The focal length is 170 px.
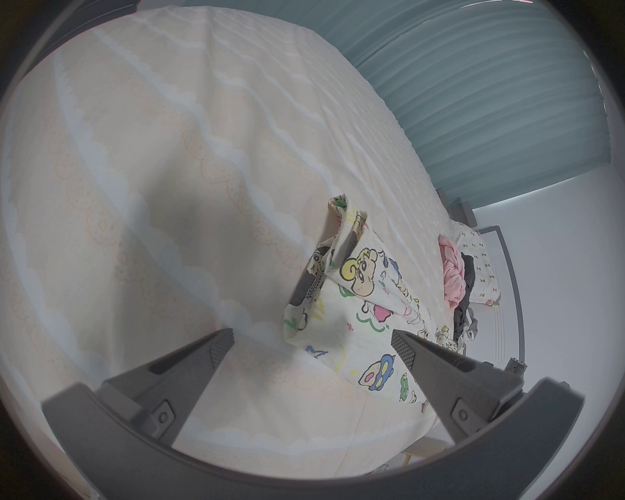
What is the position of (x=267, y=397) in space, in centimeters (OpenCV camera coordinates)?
(-2.9, 9.7, 8.7)

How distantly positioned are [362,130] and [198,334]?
0.428 metres

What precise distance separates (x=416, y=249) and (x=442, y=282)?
0.284 meters

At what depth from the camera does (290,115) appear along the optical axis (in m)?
0.165

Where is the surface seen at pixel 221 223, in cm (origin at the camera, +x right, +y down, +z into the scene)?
(-5.7, -1.7, 9.8)

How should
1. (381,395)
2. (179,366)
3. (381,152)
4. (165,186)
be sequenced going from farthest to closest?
(381,152) > (381,395) > (165,186) > (179,366)

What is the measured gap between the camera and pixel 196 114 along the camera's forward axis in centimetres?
9.1

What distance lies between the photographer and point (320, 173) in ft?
0.566

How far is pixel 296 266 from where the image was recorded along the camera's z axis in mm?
131

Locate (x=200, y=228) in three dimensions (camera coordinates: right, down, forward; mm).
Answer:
(-66, -13, 88)

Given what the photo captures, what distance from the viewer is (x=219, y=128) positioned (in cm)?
10.3

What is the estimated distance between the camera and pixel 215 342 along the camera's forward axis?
68 millimetres

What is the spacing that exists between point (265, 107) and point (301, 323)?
8.15 inches

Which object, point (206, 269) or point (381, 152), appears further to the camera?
point (381, 152)

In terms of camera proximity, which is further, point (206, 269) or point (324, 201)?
point (324, 201)

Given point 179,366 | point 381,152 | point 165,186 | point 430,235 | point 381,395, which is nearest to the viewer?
point 179,366

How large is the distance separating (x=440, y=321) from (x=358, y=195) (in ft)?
1.533

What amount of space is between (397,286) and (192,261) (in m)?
0.192

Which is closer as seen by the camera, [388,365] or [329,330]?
[329,330]

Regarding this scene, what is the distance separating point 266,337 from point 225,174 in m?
0.113

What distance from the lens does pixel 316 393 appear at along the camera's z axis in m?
0.109

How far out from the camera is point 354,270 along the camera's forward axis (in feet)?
0.392

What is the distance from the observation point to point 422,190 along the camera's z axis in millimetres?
603
